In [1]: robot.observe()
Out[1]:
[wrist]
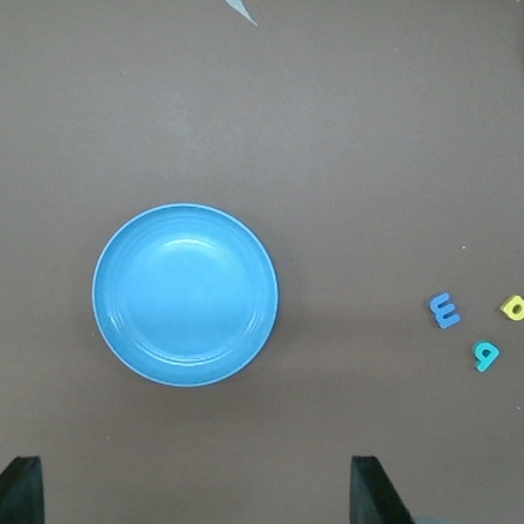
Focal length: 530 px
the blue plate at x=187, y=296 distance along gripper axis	41.6 centimetres
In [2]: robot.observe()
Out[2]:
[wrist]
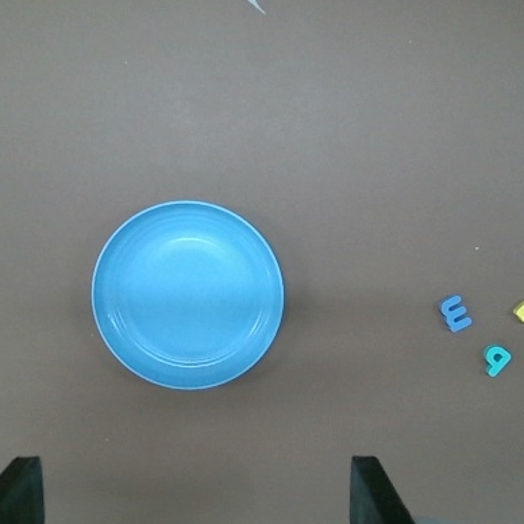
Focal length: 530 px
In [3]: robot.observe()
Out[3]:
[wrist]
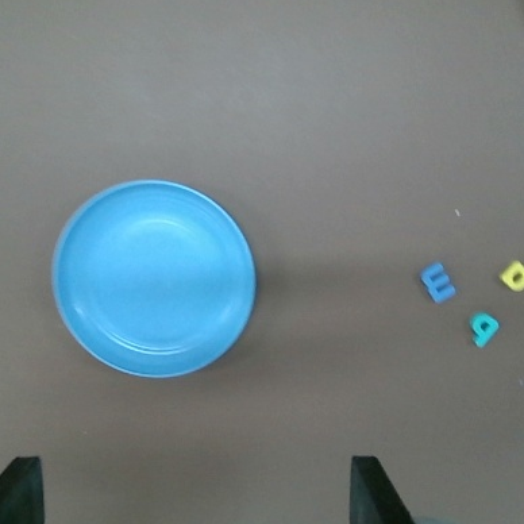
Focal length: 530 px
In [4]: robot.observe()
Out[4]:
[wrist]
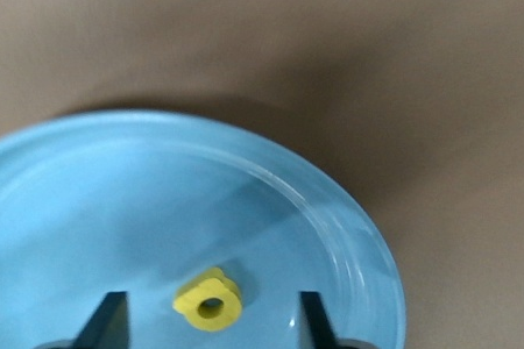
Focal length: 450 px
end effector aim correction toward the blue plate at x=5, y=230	8.2 centimetres to the left, then 2.7 centimetres up
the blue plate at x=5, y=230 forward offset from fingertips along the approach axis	1.3 centimetres
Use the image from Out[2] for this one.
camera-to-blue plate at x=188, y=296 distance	55.9 centimetres
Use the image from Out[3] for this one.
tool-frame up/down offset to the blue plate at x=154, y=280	2.0 centimetres up
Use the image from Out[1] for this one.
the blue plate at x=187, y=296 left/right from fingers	3.9 centimetres to the left
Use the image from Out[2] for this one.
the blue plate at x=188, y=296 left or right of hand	Left
